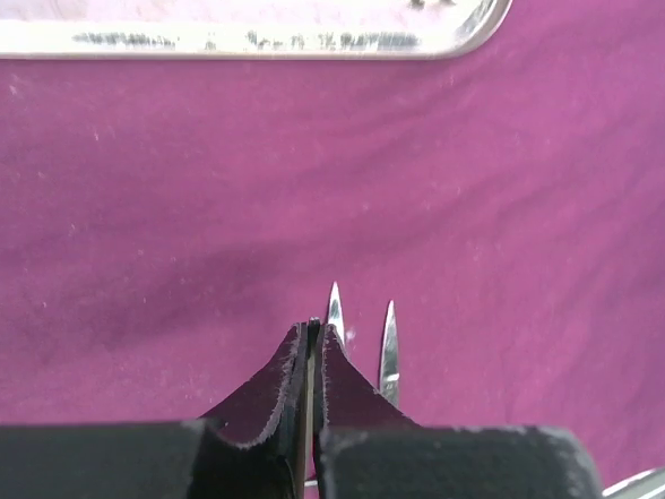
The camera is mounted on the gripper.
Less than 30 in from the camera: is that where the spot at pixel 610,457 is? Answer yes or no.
Yes.
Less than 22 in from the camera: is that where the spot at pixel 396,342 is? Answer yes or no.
Yes.
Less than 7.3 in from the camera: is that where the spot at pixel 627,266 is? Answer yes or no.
No.
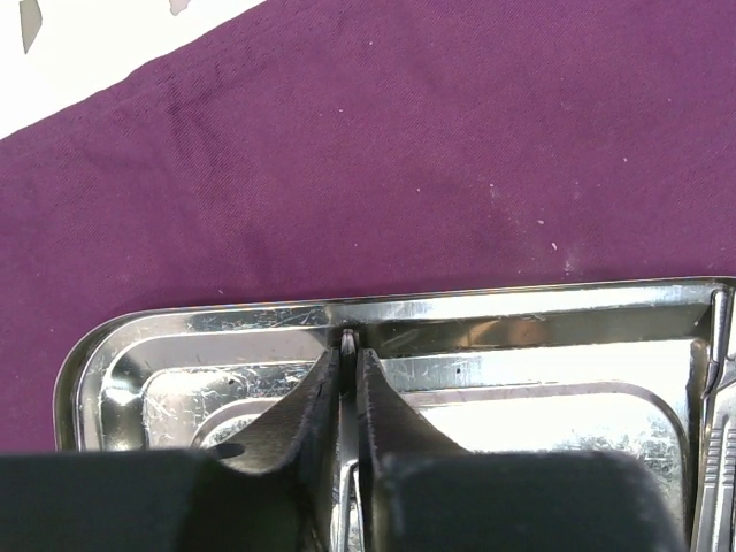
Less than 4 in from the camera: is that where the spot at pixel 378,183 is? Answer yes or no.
No.
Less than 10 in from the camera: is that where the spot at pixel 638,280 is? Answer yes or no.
Yes.
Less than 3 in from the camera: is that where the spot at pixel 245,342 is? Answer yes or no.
No.
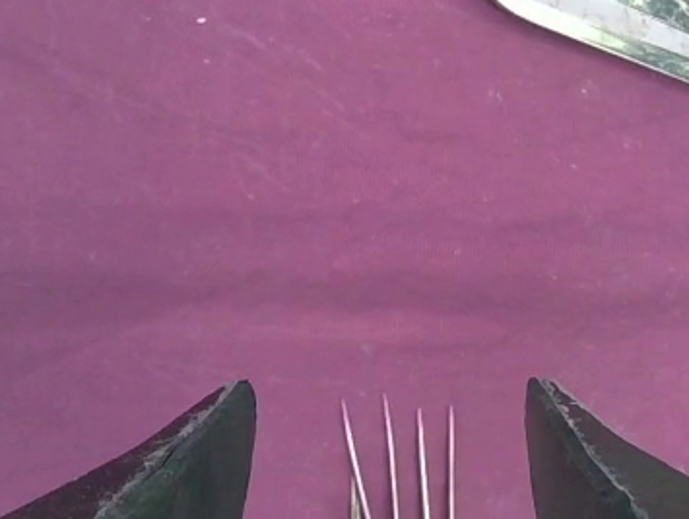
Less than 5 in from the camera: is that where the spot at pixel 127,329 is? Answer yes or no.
No.
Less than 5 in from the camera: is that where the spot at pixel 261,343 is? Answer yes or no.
No.
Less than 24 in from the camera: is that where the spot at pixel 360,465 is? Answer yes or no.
Yes.
